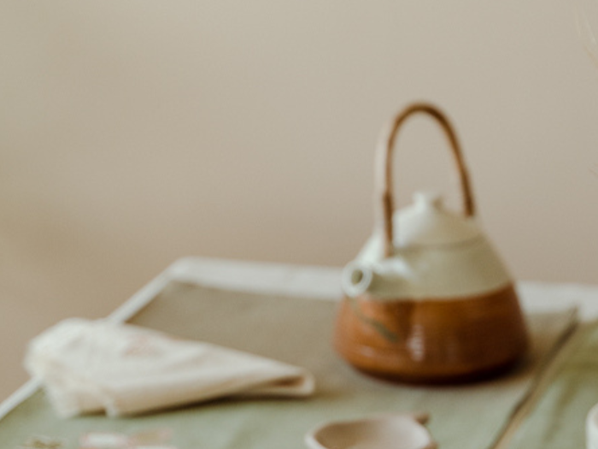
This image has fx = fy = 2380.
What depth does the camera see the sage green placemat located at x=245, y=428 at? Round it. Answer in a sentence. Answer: The sage green placemat located at x=245, y=428 appears at a camera distance of 6ft.
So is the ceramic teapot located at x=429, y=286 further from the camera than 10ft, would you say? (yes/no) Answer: No
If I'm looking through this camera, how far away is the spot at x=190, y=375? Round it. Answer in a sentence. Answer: The distance between the lens and the spot at x=190, y=375 is 6ft.
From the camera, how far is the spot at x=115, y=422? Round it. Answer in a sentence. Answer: In this image, the depth of the spot at x=115, y=422 is roughly 6ft.
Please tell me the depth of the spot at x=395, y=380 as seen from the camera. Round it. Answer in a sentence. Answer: The z-distance from the camera to the spot at x=395, y=380 is 6ft.
